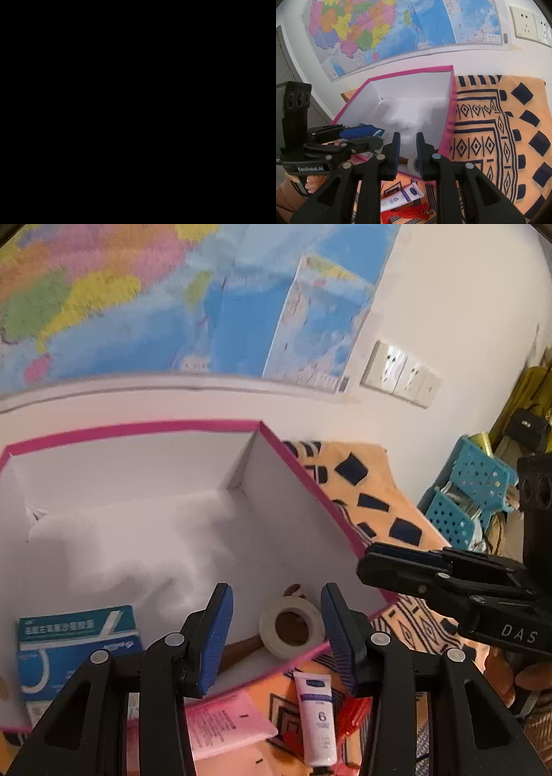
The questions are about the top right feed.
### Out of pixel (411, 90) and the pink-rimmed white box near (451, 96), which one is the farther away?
pixel (411, 90)

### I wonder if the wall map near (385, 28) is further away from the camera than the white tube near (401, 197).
yes

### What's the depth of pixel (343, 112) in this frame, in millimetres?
281 millimetres

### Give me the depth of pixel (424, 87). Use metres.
0.312 metres

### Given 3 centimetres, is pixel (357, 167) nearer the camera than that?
no

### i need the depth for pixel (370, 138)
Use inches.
4.8 inches

